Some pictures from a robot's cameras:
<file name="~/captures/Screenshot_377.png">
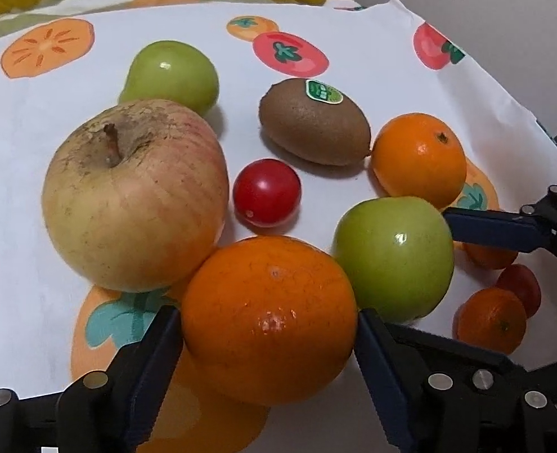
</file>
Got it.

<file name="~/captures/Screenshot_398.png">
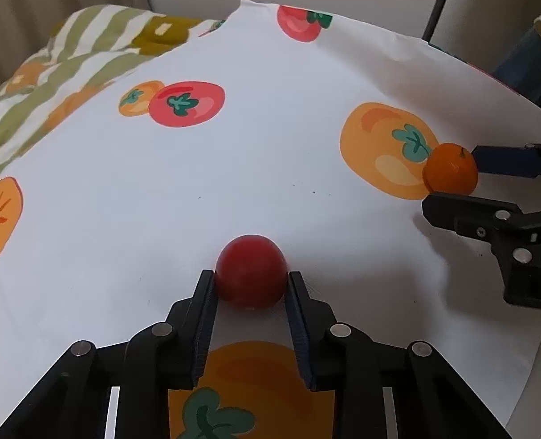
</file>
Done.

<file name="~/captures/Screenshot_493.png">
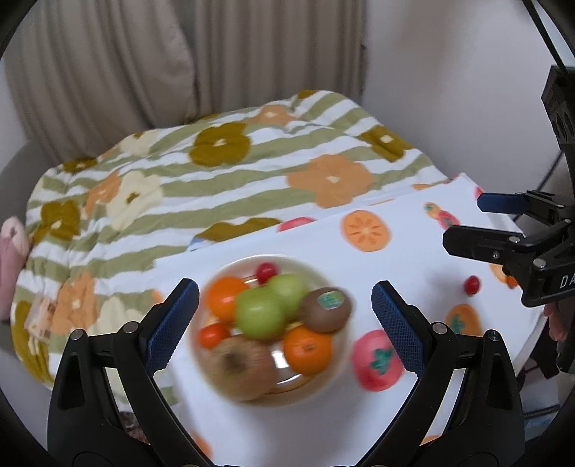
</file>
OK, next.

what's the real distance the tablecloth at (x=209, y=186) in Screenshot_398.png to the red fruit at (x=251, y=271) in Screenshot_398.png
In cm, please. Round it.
Around 7 centimetres.

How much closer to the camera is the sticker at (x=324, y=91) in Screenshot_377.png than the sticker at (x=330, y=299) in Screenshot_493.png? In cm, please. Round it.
4 centimetres.

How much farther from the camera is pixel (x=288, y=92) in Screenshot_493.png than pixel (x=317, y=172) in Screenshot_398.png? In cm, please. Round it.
100 centimetres.

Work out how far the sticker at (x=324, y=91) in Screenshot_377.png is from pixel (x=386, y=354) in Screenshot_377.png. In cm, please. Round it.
Around 13 centimetres.

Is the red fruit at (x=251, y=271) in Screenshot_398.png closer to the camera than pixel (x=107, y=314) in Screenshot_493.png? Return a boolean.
True

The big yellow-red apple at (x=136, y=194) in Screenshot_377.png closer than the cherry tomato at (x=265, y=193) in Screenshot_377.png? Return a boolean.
True

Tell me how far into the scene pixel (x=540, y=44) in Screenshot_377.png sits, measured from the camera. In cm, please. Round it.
Around 47 centimetres.

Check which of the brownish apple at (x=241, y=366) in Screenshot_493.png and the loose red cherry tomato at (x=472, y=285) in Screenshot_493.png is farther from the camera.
The loose red cherry tomato.

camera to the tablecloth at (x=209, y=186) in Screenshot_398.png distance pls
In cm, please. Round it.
Around 15 centimetres.

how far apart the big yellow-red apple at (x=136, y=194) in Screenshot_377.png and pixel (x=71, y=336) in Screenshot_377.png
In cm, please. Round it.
Around 8 centimetres.

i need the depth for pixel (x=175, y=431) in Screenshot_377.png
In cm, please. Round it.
Around 11 centimetres.

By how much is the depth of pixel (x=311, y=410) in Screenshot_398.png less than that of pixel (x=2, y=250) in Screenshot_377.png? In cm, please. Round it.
3 centimetres.

